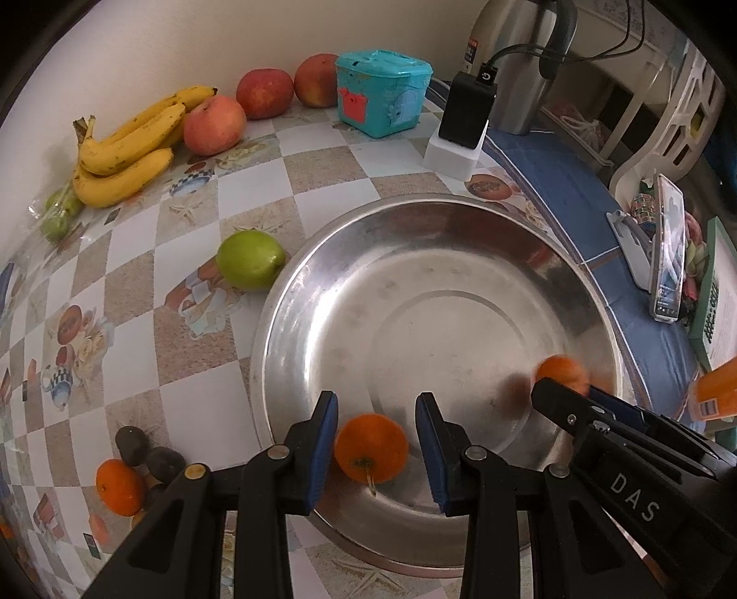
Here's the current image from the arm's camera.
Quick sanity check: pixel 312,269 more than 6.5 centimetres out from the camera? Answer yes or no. Yes.
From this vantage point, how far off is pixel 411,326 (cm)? 17.7 centimetres.
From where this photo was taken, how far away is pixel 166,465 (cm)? 11.5 centimetres.
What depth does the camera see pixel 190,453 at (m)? 0.137 metres.
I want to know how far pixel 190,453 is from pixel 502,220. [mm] 261 millimetres.
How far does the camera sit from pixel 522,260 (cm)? 18.7 centimetres.
